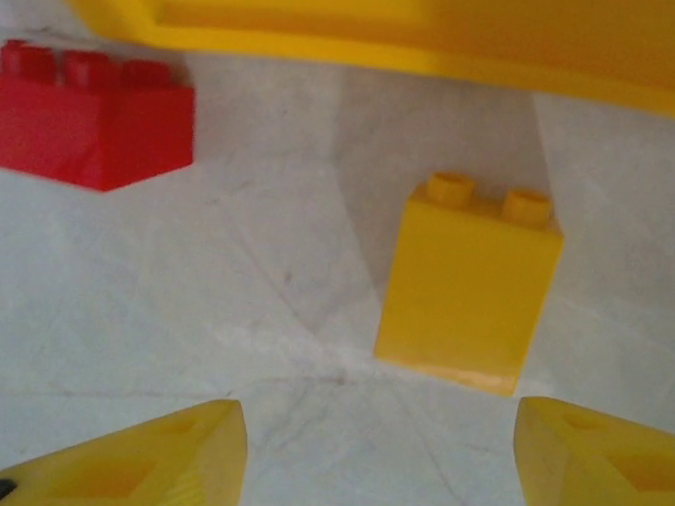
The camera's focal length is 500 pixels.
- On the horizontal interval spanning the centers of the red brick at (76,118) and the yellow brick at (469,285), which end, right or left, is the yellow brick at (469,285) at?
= right
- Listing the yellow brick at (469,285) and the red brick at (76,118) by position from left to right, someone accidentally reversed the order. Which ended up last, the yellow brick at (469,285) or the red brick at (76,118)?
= the red brick
